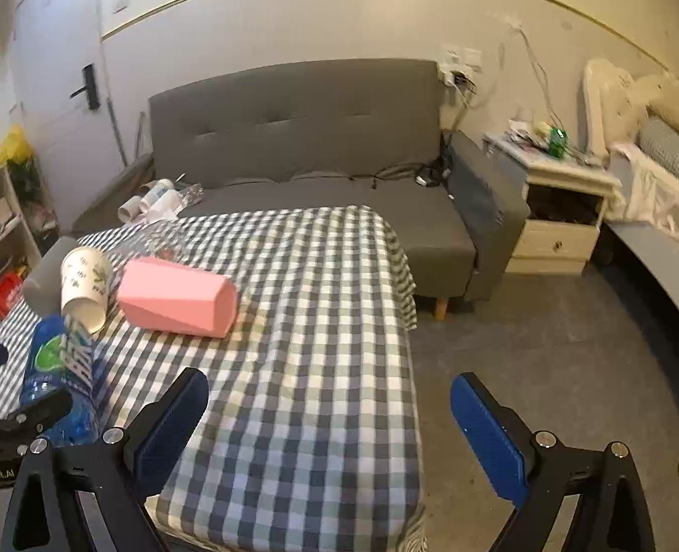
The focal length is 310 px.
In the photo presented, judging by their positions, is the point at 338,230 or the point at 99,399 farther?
the point at 338,230

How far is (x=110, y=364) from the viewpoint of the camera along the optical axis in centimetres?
21.7

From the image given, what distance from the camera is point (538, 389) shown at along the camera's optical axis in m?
0.70

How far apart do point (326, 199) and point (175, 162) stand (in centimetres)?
69.5

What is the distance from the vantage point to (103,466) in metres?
0.05

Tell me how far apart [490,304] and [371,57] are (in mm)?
993

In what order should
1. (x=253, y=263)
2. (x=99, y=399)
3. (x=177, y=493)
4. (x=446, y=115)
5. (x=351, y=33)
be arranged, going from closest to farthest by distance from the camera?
1. (x=177, y=493)
2. (x=99, y=399)
3. (x=253, y=263)
4. (x=351, y=33)
5. (x=446, y=115)

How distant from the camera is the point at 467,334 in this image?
0.88m

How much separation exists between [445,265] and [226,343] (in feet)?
2.10

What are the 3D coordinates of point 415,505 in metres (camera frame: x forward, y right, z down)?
(0.136, 0.045, 0.130)

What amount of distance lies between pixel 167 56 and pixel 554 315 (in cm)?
184.5

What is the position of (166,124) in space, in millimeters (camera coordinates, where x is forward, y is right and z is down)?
(1005, -703, -633)

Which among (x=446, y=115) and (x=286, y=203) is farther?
(x=446, y=115)

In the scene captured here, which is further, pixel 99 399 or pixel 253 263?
pixel 253 263

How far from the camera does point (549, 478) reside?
0.05 meters

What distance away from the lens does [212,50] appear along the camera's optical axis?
0.91 m

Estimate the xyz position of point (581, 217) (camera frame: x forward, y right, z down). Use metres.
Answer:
(0.947, 0.988, -0.248)

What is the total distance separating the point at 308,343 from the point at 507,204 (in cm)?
59.5

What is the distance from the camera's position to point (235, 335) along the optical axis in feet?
0.81

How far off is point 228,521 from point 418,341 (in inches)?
31.42

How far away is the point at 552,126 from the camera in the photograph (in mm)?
988

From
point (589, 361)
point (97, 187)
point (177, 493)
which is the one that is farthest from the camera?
point (97, 187)

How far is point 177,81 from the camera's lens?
980mm
